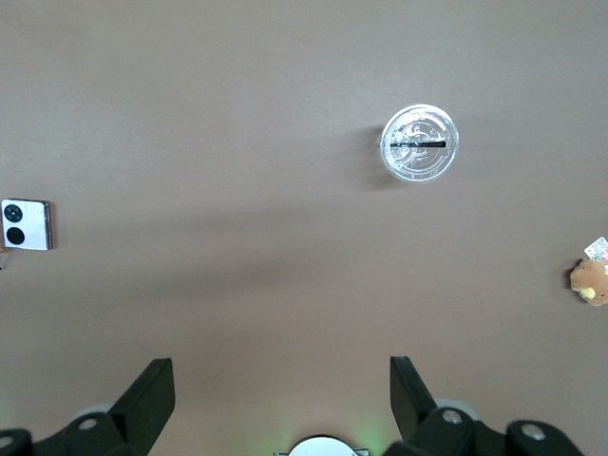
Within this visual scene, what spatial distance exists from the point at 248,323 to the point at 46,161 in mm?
447

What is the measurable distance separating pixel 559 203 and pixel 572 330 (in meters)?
0.233

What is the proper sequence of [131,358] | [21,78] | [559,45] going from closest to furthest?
1. [559,45]
2. [21,78]
3. [131,358]

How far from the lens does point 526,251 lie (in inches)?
24.53

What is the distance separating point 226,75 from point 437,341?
0.583m

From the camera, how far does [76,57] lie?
585 mm

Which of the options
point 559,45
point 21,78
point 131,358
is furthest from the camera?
point 131,358

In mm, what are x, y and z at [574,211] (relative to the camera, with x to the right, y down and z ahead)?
(446, -30, 607)

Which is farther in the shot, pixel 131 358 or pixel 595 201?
pixel 131 358

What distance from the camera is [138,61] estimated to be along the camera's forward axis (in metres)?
0.583

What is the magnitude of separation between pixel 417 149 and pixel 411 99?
148 mm

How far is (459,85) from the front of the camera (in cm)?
57.3

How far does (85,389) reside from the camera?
71.0cm

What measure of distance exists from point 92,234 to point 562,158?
805 mm

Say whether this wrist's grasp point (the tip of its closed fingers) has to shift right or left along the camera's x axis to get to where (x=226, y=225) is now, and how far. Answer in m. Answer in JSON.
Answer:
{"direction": "left", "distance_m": 0.126}

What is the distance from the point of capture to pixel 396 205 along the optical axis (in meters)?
0.616

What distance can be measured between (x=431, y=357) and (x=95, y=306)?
626 millimetres

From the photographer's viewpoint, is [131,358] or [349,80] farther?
[131,358]

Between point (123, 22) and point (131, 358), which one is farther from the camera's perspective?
point (131, 358)

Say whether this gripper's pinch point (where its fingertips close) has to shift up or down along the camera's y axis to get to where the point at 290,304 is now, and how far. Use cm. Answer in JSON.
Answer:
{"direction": "down", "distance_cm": 7.4}

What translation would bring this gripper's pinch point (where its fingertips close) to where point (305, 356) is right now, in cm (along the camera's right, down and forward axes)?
(0.9, 17.5, 51.5)

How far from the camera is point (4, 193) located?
636mm

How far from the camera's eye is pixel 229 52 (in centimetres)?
57.6

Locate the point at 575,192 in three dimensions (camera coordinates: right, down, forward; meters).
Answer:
(0.443, -0.061, 0.600)

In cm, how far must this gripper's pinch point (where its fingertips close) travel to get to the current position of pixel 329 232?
47.1

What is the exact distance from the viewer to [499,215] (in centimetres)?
61.2

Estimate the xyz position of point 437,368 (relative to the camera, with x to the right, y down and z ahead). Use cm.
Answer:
(24.2, 25.5, 67.4)
